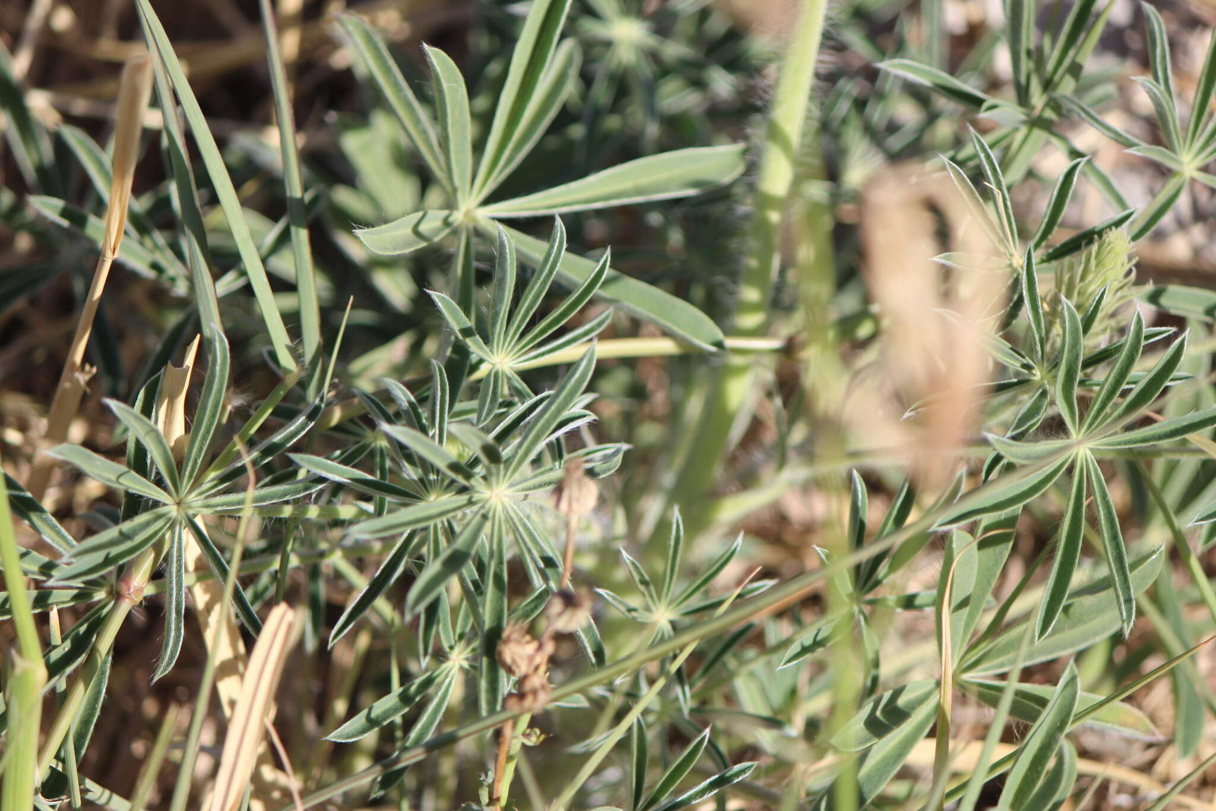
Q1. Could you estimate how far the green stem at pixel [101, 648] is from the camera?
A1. 19.4 centimetres

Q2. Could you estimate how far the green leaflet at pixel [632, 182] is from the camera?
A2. 22.7 centimetres

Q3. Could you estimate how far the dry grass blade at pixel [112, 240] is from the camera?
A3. 20.9 centimetres

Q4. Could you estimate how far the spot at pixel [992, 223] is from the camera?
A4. 21.5 centimetres

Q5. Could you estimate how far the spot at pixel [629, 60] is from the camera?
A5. 28.5 centimetres

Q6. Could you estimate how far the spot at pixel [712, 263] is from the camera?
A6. 28.5 centimetres

